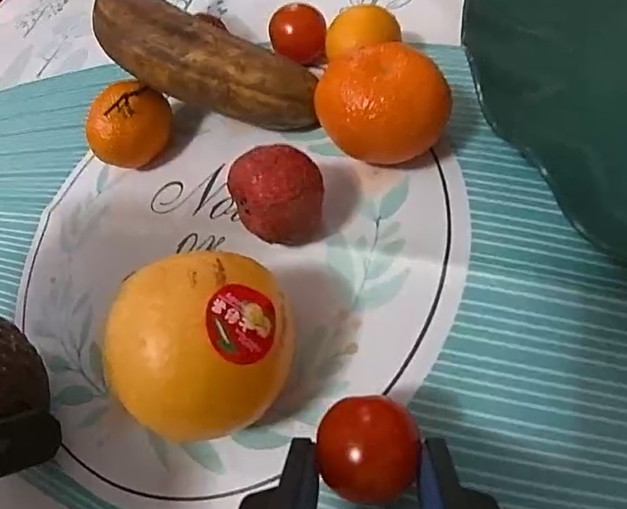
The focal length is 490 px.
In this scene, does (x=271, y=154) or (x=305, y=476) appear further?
(x=271, y=154)

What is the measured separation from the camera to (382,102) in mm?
149

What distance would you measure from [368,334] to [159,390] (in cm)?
6.6

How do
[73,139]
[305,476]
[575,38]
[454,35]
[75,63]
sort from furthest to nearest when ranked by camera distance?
[75,63] > [73,139] > [454,35] > [575,38] > [305,476]

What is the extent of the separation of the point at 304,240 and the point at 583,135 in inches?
4.16

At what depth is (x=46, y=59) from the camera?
0.324m

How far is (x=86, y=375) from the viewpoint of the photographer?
17.3cm

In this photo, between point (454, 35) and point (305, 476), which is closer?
point (305, 476)

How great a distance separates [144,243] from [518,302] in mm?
145

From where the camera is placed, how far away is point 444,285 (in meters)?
0.148

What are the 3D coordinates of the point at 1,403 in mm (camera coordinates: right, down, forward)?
(-105, 44, 131)

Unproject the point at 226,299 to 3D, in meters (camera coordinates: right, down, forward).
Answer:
(-0.021, 0.011, 0.117)

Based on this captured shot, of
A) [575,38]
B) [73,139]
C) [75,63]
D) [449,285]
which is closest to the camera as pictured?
[449,285]

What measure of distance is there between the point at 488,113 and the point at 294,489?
123 mm

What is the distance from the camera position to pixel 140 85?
193 millimetres

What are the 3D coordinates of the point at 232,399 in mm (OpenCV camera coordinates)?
(-21, 35, 115)

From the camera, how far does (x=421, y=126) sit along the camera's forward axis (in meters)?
0.151

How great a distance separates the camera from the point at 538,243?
5.73 inches

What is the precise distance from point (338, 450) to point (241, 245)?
0.092 metres

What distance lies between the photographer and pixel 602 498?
104 millimetres

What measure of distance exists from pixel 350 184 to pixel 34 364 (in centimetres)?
13.1

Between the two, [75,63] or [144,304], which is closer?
[144,304]

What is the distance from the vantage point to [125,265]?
0.191 meters
